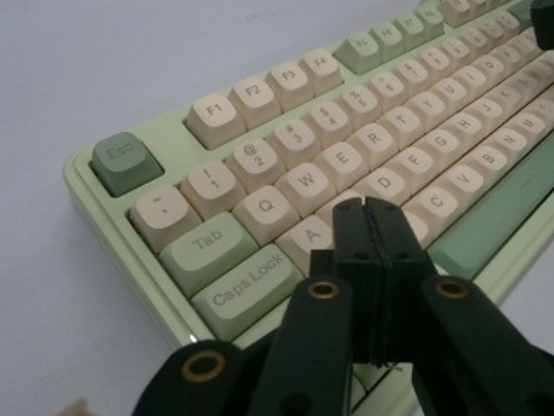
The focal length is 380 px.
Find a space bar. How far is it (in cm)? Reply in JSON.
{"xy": [463, 250], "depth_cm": 13.4}
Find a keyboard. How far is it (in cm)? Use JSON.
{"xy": [430, 117], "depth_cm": 17.2}
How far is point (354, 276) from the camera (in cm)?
7.4
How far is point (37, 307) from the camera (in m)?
0.134
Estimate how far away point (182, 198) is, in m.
0.126
